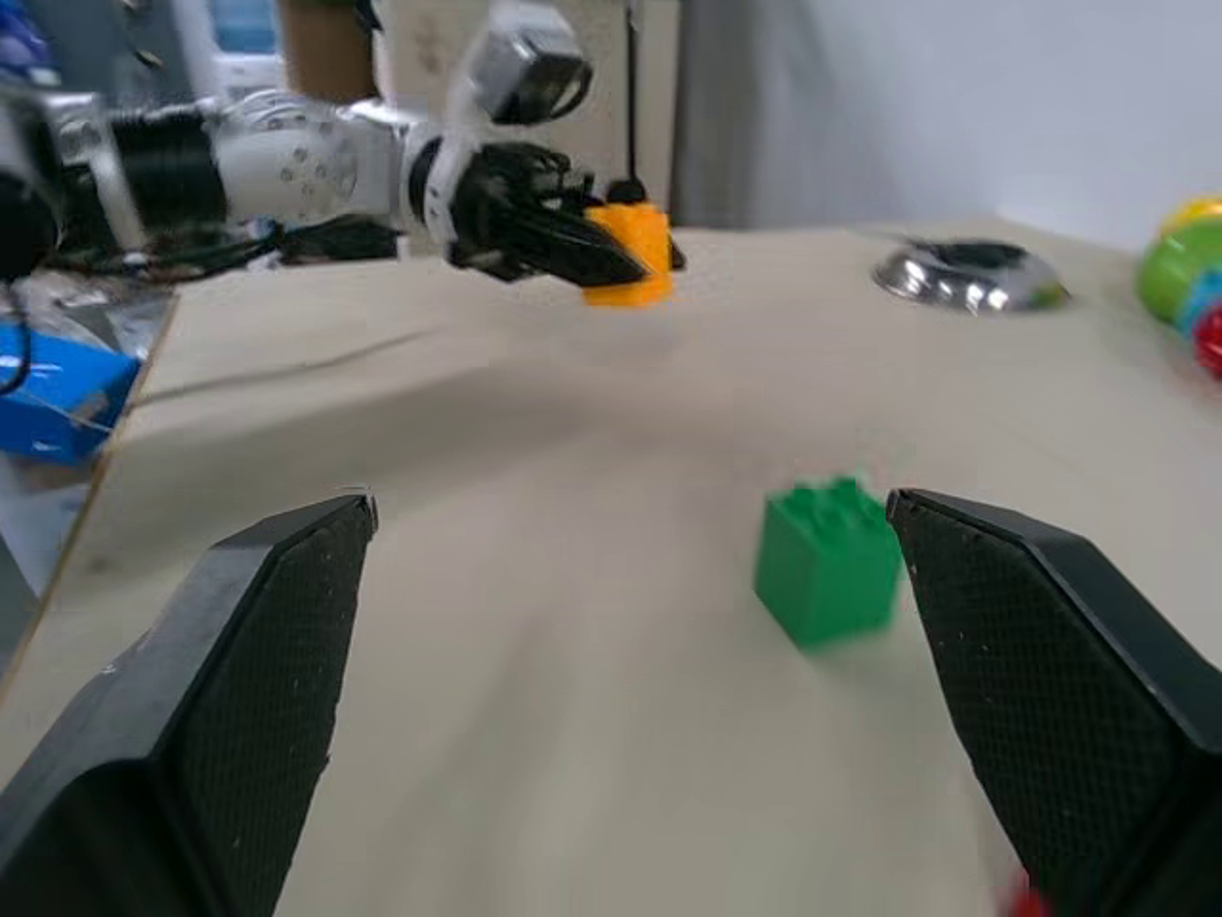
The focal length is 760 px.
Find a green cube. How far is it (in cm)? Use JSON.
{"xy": [829, 549], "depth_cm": 22.4}
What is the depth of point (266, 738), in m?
0.068
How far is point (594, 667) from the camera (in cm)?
23.7
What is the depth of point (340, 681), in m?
0.088
